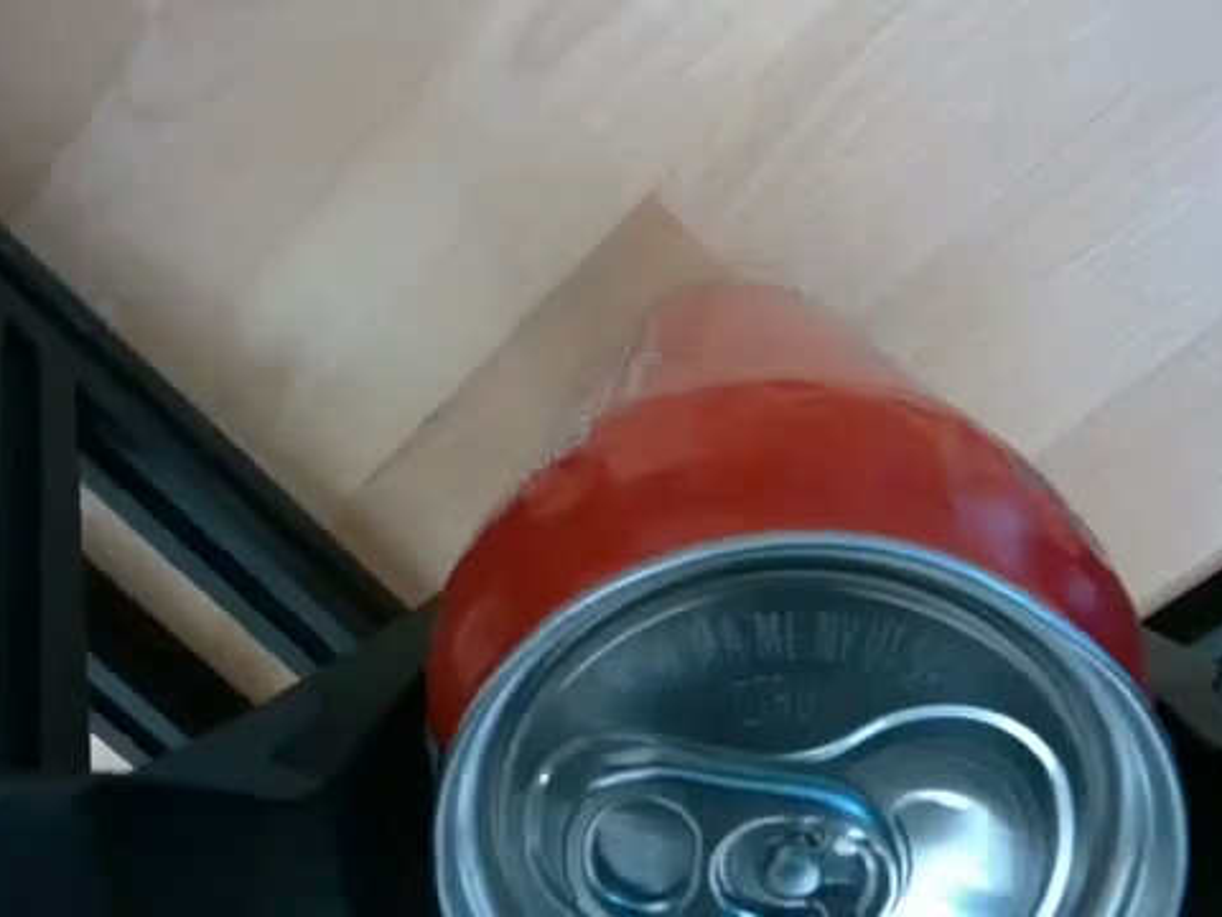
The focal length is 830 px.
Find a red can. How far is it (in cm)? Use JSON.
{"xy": [765, 431], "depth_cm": 6.6}
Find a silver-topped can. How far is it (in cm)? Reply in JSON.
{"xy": [805, 727], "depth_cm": 6.3}
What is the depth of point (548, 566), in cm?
6.4
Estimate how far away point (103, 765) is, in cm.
21.0
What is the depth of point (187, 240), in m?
0.177
